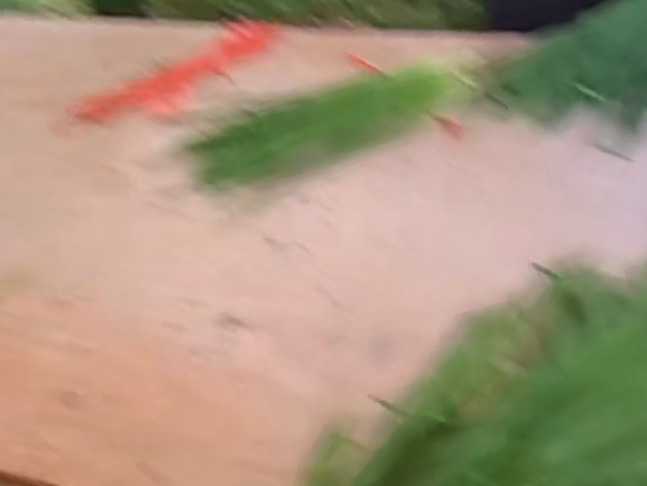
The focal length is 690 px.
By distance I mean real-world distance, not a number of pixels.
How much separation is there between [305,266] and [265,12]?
1.150 m

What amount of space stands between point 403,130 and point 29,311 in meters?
0.517

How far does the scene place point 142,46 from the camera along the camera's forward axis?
4.158 feet

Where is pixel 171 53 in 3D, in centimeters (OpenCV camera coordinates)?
(-27.5, -34.3, 124.9)

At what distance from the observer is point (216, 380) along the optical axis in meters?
0.642

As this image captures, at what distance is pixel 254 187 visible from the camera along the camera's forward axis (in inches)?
33.47

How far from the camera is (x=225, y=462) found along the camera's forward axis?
1.888ft

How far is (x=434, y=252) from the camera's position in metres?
0.754

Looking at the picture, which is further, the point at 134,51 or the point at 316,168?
the point at 134,51

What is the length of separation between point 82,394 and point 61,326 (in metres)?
0.102

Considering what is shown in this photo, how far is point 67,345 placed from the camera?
69.0 centimetres

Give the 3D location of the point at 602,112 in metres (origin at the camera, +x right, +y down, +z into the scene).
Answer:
(0.359, -0.168, 0.889)

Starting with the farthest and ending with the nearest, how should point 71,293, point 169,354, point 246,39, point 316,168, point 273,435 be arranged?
point 246,39, point 316,168, point 71,293, point 169,354, point 273,435

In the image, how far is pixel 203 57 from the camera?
3.819 ft

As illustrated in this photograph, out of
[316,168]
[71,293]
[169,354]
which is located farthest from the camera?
[316,168]

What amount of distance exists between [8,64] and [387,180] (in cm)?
77.4

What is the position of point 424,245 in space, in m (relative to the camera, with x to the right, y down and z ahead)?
(0.111, 0.003, 0.762)

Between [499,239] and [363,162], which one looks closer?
[499,239]

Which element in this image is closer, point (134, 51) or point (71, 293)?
point (71, 293)

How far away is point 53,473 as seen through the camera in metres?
0.570

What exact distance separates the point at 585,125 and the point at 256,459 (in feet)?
1.938

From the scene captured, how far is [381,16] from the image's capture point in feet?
5.274

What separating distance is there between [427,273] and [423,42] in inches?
22.57
